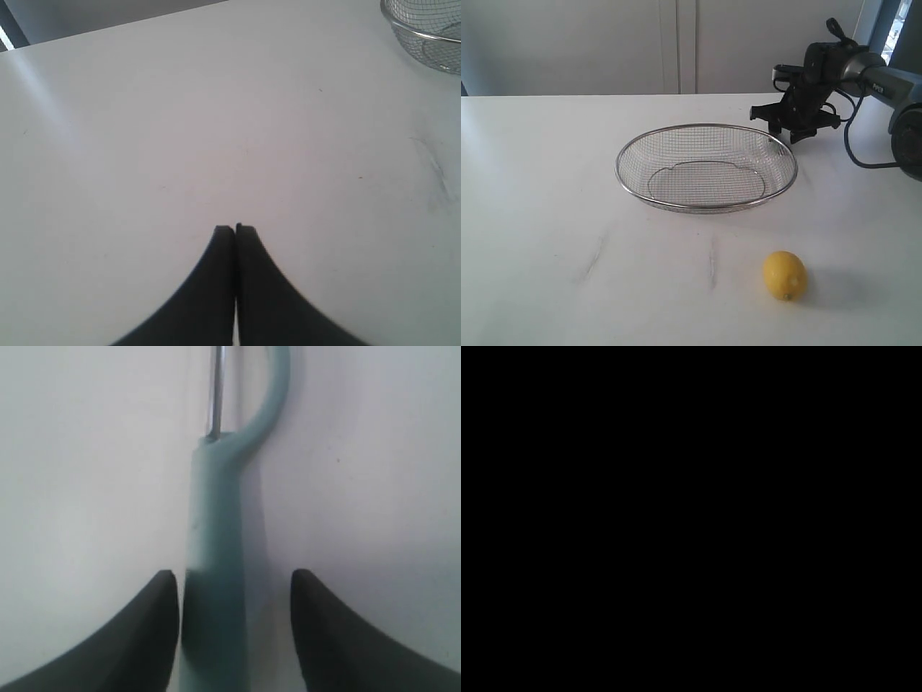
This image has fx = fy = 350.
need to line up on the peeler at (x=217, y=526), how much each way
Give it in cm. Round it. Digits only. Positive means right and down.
(+0, -2)
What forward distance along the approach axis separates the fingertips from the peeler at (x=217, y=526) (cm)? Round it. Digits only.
1
